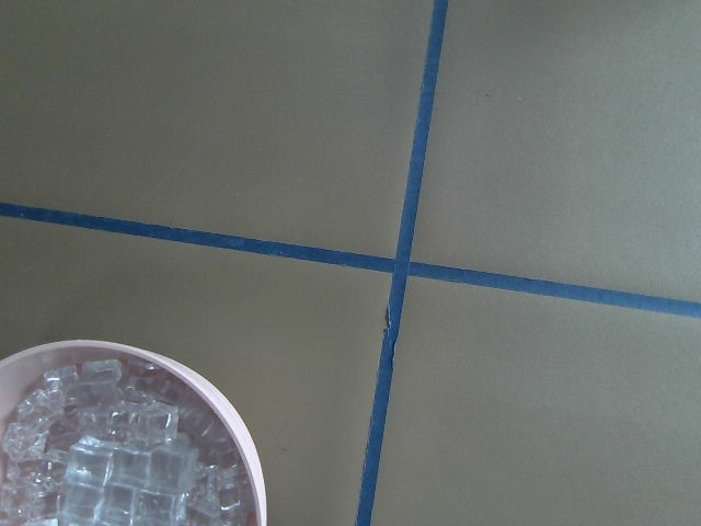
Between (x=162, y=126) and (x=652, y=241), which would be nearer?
(x=652, y=241)

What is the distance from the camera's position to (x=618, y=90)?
36.1cm

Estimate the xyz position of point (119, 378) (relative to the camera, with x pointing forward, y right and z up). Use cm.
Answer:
(31.9, -14.6, -7.4)

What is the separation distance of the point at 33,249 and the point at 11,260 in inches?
0.75

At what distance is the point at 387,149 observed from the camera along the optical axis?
370mm

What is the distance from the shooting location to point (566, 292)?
354 millimetres

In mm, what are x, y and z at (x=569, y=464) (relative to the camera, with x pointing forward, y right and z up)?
(345, 148, -138)

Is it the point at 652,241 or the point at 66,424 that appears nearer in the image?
the point at 66,424

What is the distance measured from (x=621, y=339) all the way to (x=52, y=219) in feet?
1.389

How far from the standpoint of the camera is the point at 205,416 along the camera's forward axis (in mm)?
312

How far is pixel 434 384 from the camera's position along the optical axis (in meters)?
0.355

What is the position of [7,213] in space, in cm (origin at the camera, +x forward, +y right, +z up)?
(38.6, -26.4, 3.7)

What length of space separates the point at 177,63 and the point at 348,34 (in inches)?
5.19

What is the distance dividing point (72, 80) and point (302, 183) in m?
0.199

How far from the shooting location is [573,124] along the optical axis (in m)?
0.362

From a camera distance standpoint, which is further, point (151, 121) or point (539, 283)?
point (151, 121)

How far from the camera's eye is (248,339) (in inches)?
14.41

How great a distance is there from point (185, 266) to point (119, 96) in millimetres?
142

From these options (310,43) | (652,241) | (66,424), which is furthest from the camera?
(310,43)

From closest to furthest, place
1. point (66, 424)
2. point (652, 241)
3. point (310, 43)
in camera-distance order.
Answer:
point (66, 424) < point (652, 241) < point (310, 43)

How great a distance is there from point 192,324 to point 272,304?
0.199 feet

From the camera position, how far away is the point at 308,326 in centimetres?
36.4

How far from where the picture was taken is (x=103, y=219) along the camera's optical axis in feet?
1.249
